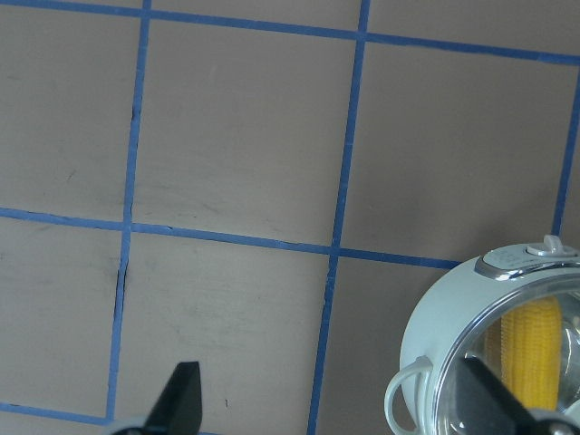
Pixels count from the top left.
[request] What is the remaining forward travel for the fingers to reach the long yellow corn cob located at <530, 326>?
A: 5.7 centimeters
B: 11.1 centimeters
C: 41.8 centimeters
D: 21.6 centimeters
[reply] D
[request] Is the long yellow corn cob located at <530, 326> right of the gripper or left of it?
A: right
B: left
[reply] A
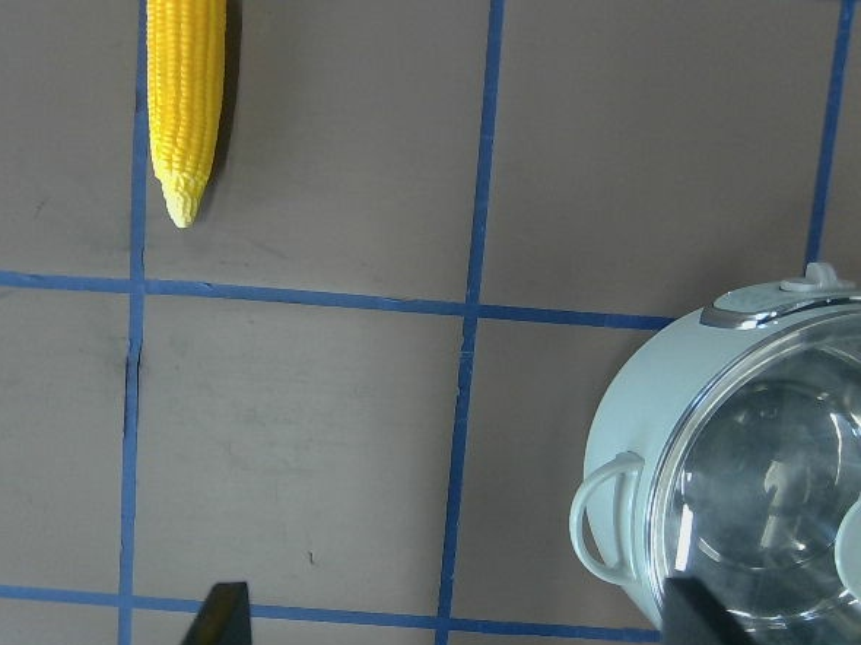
[request] What is the remaining forward travel for the fingers to reach the long yellow corn cob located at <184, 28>?
A: 13.9 centimeters
B: 3.2 centimeters
C: 6.7 centimeters
D: 28.7 centimeters
[reply] D
[request] Is the long yellow corn cob right of the gripper or left of it?
A: right
B: left
[reply] B
